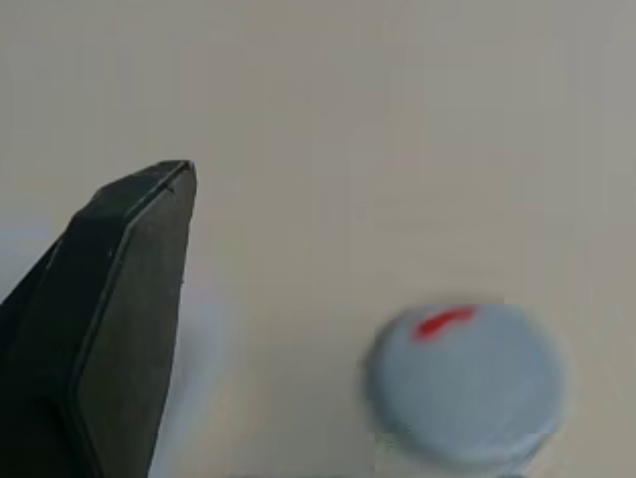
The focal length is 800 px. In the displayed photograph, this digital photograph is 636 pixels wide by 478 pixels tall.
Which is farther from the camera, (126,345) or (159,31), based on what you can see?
(159,31)

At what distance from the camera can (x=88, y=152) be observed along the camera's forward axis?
11.39 inches

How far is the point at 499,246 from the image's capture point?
10.19 inches

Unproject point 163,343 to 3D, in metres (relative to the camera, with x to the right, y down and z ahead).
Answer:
(-0.021, 0.014, 0.111)

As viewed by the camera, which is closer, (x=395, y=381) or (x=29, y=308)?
(x=29, y=308)

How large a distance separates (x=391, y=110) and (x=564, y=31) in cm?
9.7

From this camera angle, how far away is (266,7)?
35.2cm

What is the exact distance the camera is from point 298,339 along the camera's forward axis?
23.8 centimetres

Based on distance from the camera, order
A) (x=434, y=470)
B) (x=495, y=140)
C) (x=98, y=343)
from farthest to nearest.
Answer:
(x=495, y=140) > (x=434, y=470) > (x=98, y=343)

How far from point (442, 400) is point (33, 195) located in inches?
5.98

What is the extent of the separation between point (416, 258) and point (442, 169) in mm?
43

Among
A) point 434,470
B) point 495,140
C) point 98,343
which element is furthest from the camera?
point 495,140

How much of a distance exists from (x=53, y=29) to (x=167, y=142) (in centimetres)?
9.4

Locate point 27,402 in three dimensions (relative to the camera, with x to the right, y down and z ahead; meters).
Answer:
(-0.028, 0.015, 0.080)

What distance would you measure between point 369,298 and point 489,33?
0.153 m

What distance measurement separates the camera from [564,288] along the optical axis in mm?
247

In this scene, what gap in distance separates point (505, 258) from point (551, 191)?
0.119 feet

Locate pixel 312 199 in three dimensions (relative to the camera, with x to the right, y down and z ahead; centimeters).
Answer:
(-0.2, -1.4, 27.4)

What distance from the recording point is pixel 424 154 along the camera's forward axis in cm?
28.7

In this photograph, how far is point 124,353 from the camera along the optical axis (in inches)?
3.78

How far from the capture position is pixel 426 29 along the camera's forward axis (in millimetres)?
339

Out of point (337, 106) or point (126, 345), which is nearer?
point (126, 345)

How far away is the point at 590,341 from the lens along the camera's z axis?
0.235m
